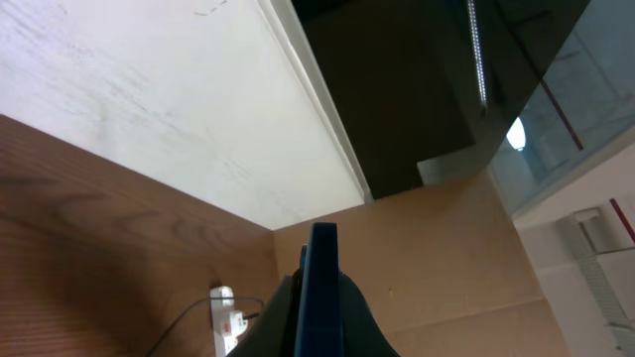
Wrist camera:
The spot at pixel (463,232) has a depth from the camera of 97.1 cm.
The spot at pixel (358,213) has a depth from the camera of 109.7 cm.
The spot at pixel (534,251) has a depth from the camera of 294.5 cm.
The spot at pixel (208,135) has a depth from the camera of 53.5 cm.
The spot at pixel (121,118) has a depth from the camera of 45.5 cm.
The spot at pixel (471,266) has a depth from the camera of 93.6 cm.
